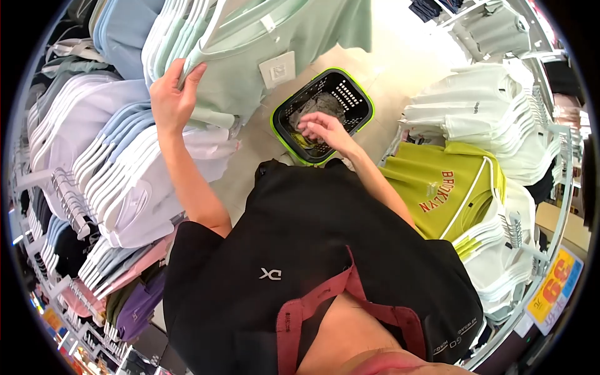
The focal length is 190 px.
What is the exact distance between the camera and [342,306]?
17.0 cm

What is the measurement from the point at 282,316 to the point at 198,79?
0.929 feet

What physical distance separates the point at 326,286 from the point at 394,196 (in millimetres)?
309

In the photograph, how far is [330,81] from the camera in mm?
1207

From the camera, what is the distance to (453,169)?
24.69 inches

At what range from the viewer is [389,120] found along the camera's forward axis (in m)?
1.469

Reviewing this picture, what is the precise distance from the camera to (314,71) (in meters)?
1.515

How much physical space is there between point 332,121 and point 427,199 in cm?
56.3

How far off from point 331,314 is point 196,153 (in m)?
0.522

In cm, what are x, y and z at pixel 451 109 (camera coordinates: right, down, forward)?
(75.7, -38.6, 71.2)

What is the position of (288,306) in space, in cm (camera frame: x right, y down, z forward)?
(-1.3, 10.0, 13.5)

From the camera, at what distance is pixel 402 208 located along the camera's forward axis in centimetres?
39.6

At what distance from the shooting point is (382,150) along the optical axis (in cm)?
150.9

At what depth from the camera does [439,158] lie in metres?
0.731

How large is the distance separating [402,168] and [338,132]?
2.181 ft

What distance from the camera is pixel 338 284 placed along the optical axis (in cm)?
17.6

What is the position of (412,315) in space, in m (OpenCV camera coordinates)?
(0.099, 0.119, 0.124)
